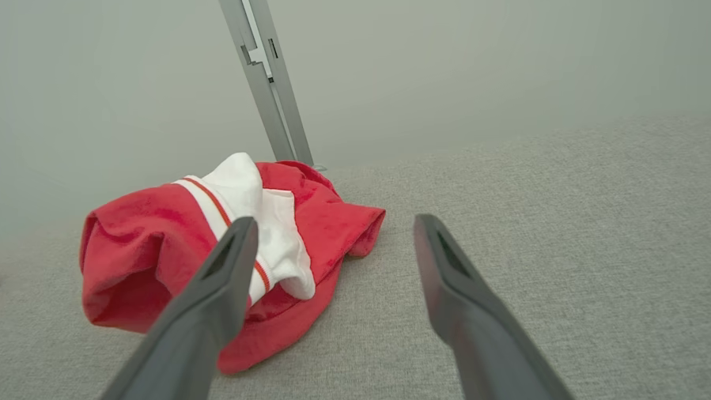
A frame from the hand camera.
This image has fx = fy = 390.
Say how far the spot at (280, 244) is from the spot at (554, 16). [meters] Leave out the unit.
0.657
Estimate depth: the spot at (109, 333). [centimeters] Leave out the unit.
29.3
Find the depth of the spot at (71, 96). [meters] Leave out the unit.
0.754
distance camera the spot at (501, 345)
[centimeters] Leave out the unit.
7.3
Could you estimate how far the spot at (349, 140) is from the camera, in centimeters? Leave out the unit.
79.1
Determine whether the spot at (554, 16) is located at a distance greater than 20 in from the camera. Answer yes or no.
Yes
